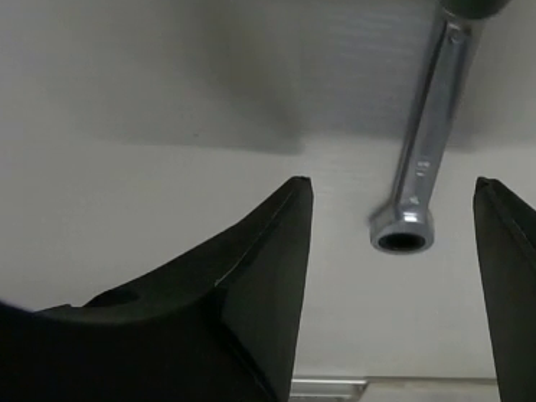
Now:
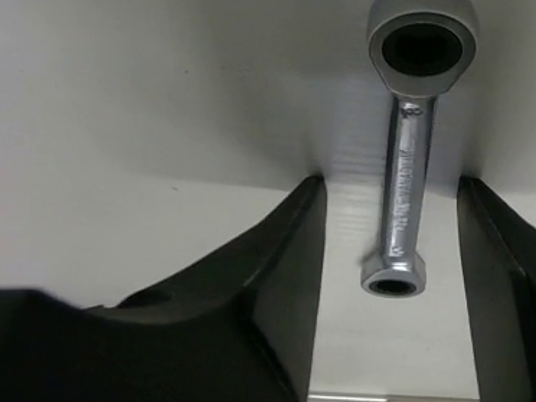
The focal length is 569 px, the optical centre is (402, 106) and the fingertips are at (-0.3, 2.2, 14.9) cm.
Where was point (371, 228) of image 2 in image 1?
[386, 177]
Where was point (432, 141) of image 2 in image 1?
[465, 75]
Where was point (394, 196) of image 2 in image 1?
[419, 137]
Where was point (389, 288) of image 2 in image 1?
[398, 244]
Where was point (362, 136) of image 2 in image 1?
[390, 72]
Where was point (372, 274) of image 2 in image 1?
[383, 228]
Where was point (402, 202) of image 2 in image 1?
[427, 143]
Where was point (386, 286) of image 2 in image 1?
[396, 240]
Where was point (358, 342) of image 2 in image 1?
[349, 319]
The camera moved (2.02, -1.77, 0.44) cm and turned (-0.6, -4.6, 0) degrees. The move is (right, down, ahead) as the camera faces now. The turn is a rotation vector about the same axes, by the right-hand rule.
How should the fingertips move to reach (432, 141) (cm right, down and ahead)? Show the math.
In image 1: (465, 75)
Lens distortion: small
With the camera's turn undone = (465, 75) rotated by (0.6, 4.6, 0) degrees = (512, 69)
Disparity in x = 512 - 432 = 80 px
Pixels from centre = 512 - 402 = 110 px
Depth = (focal length · move right - pixels from centre · move ahead) / disparity = (569 · 2.02 - 110 · 0.44) / 80 = (1149.38 - 48.4) / 80 = 1100.98 / 80 = 13.8 cm
Right of the camera = (x - centre x) · depth / focal length = (432 - 402) · 13.8 / 569 = 0.7 cm
Down from the camera = (y - centre y) · depth / focal length = (141 - 106) · 13.8 / 569 = 0.8 cm
From the fingertips = (right, down, depth) - fingertips = (0.7, 0.8, 13.8) - (-0.3, 2.2, 14.9) = (1.0, -1.4, -1.1) cm
If I closed now, would that point be between the fingertips? maybe
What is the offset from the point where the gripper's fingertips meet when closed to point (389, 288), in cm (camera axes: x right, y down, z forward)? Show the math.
In image 1: (398, 244)
Lens distortion: small
With the camera's turn undone = (398, 244) rotated by (0.6, 4.6, 0) degrees = (444, 238)
Disparity in x = 444 - 389 = 55 px
Pixels from centre = 444 - 402 = 42 px
Depth = (focal length · move right - pixels from centre · move ahead) / disparity = (569 · 2.02 - 42 · 0.44) / 55 = (1149.38 - 18.48) / 55 = 1130.9 / 55 = 20.6 cm
Right of the camera = (x - centre x) · depth / focal length = (389 - 402) · 20.6 / 569 = -0.5 cm
Down from the camera = (y - centre y) · depth / focal length = (288 - 106) · 20.6 / 569 = 6.6 cm
From the fingertips = (right, down, depth) - fingertips = (-0.5, 6.6, 20.6) - (-0.3, 2.2, 14.9) = (-0.2, 4.4, 5.7) cm
If I closed now, would that point be between the fingertips? no
